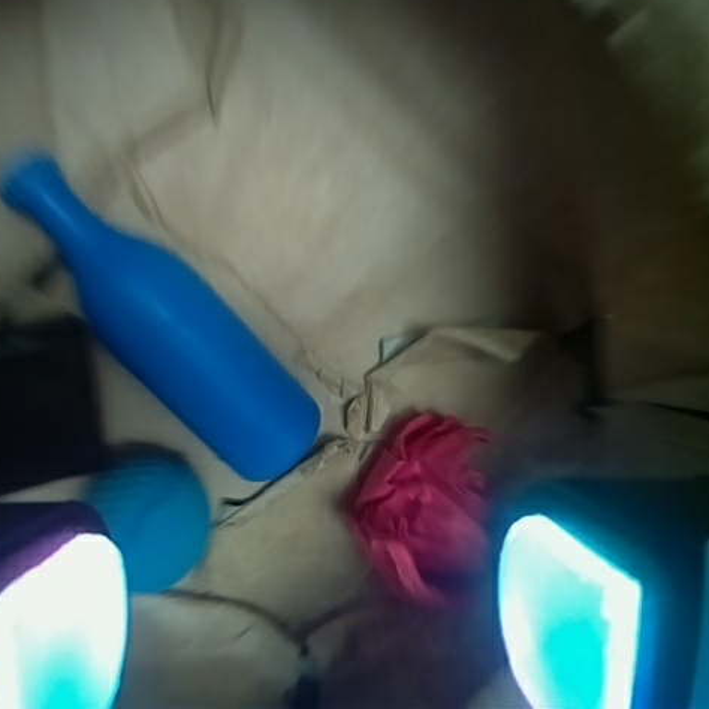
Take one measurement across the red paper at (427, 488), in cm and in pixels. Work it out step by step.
Real size ≈ 5.6 cm
Edges: (387, 584), (457, 420)
Size in pixels = sqrt((457 - 387)^2 + (584 - 420)^2) = 178 px
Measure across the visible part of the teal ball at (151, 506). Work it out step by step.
Real size ≈ 4.5 cm
Edges: (121, 446), (185, 573)
Size in pixels = sqrt((185 - 121)^2 + (573 - 446)^2) = 142 px
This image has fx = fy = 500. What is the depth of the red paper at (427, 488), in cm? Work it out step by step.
Depth = focal length * real size / size in pixels = 500 * 5.6 / 178 = 15.7 cm
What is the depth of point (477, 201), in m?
0.167
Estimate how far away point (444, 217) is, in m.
0.167
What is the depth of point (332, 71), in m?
0.147
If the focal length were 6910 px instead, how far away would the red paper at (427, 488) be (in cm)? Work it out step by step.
Depth = focal length * real size / size in pixels = 6910 * 5.6 / 178 = 217.4 cm
